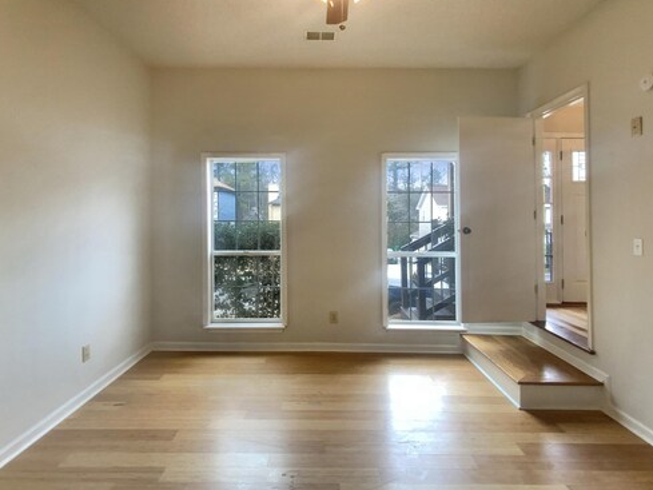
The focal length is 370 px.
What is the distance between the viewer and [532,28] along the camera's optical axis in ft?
9.64

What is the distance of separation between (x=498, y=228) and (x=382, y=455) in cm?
234

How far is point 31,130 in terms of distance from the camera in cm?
234

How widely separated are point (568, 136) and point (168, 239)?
477cm

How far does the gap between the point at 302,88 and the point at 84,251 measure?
2.44m

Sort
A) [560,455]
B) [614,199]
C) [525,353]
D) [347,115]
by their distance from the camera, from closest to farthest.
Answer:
[560,455]
[614,199]
[525,353]
[347,115]

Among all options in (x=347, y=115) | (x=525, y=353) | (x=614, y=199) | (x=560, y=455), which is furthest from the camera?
(x=347, y=115)

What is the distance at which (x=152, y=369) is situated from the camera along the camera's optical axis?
3421 mm

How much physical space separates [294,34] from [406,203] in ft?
6.16

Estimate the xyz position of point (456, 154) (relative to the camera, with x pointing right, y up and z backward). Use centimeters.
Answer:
(132, 92, -375)

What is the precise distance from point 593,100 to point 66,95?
12.3ft

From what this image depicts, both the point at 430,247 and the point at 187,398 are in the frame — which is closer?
the point at 187,398

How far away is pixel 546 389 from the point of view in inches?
102

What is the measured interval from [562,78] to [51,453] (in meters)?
4.43

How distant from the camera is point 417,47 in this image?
328 centimetres

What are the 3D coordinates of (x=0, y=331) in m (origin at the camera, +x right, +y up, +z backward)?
(-1.78, -0.48, -2.12)

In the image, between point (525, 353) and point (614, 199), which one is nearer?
point (614, 199)

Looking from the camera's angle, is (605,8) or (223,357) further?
(223,357)

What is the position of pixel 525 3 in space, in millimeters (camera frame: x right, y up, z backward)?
(1415, 1713, -2596)

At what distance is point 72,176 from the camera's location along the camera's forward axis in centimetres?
272

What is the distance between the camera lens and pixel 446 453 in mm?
2106

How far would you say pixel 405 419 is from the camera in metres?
2.49

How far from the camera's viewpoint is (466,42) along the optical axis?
10.4ft
